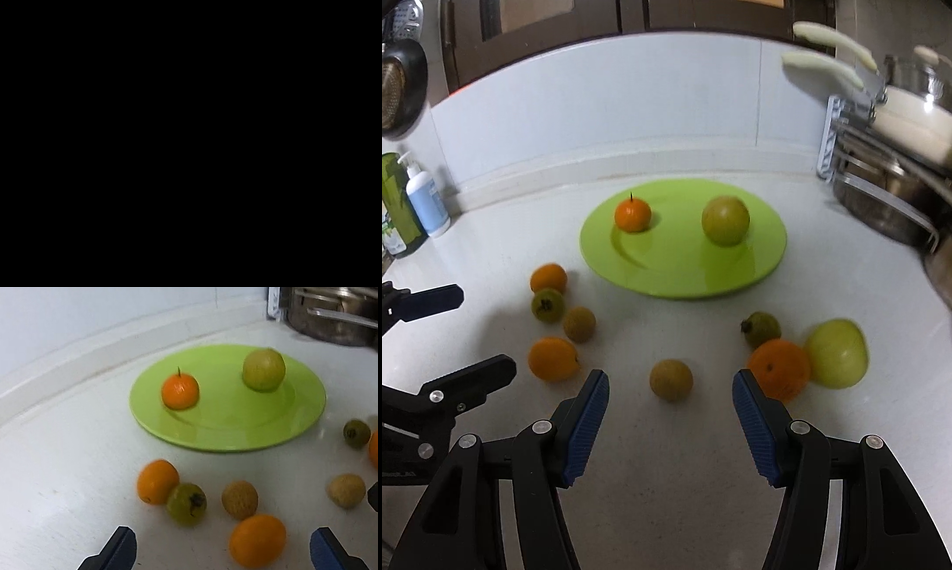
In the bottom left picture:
Could you tell me the width of the round green fruit at (264, 370)?
Answer:
About 1.9 in.
Report the depth value at the green plate at (226, 435).
Answer:
About 9.2 in.
what is distance of the orange at (257, 540) to the camera
Answer:
About 6.0 in.
